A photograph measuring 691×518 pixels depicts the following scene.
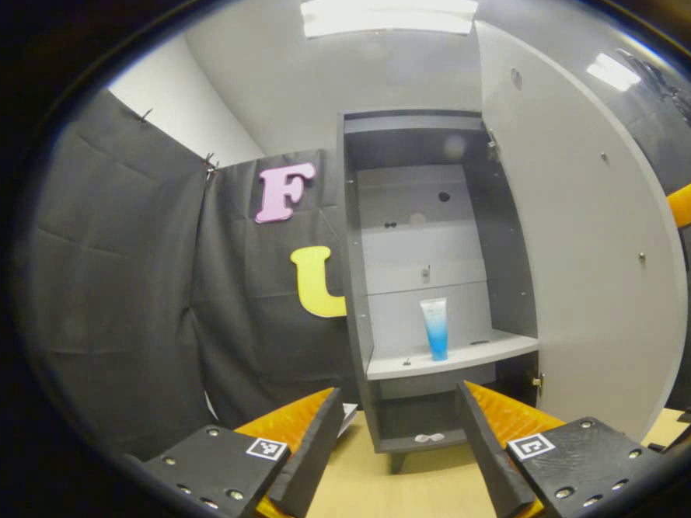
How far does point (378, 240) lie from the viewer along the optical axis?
2.563 feet

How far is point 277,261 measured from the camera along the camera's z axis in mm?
1063

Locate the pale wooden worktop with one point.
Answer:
[399,497]

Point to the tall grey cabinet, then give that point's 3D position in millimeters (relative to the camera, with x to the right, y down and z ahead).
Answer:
[437,280], at (280, 75, 716)

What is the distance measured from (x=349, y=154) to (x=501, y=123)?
39.9cm

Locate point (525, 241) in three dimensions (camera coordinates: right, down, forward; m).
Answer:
(0.377, -0.048, 0.426)

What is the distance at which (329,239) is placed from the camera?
107.8 cm

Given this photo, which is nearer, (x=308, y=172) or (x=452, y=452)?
(x=452, y=452)

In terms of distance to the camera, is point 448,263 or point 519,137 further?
point 448,263

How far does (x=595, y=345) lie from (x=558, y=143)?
0.385 m

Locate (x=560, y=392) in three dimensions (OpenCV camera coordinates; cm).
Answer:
(38.2, 28.8, 26.6)

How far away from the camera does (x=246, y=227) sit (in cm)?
113.2

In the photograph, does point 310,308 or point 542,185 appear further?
point 310,308

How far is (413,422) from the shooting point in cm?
49.2

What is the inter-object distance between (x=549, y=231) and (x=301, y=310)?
2.960ft

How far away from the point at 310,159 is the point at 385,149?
2.379ft

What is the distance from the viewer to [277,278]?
40.84 inches

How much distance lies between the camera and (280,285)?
1027 millimetres

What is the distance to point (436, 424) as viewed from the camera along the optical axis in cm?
45.6
